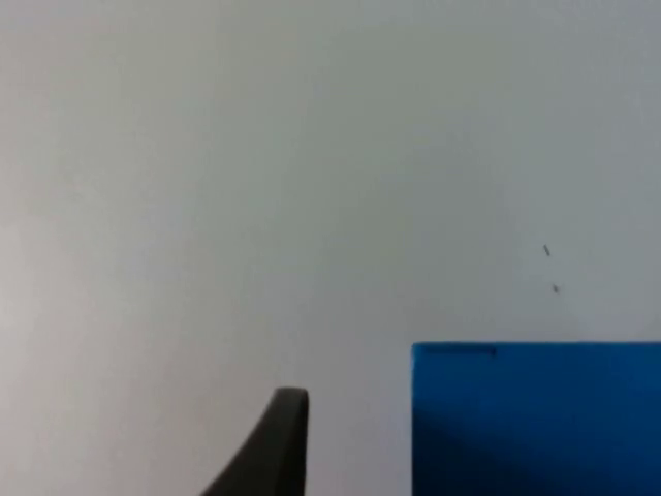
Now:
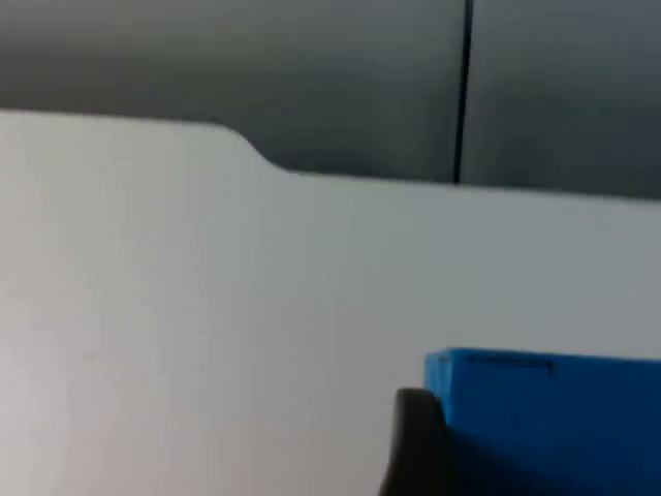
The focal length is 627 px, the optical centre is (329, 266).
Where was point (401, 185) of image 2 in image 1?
out of view
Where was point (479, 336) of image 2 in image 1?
[565, 23]
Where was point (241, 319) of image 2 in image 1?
[133, 59]
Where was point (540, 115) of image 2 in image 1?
out of view
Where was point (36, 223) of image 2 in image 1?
out of view
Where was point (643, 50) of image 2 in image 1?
out of view
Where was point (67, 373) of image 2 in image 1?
out of view
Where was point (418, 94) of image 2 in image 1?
out of view
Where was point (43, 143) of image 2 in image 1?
out of view
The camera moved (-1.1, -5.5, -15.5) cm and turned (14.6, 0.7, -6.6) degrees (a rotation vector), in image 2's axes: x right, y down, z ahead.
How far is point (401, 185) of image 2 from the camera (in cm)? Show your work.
Match in image 1: out of view, so can't triangulate
Depth ≈ 40.7 cm
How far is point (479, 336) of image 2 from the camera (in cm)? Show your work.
Match in image 1: (565, 23)
Lens distortion: small
Corrected for the turn = (565, 23) rotated by (-14.6, -0.7, 6.6) degrees = (559, 220)
Disparity in y = 220 − 336 = -116 px
Pixels from centre = 220 − 266 = -46 px
Depth = (focal length × move down − pixels from centre × move ahead) / disparity = (627 × (-5.5) − (-46) × (-15.5)) / (-116) = (-3448.5 − 713) / (-116) = -4161.5 / (-116) = 35.9 cm
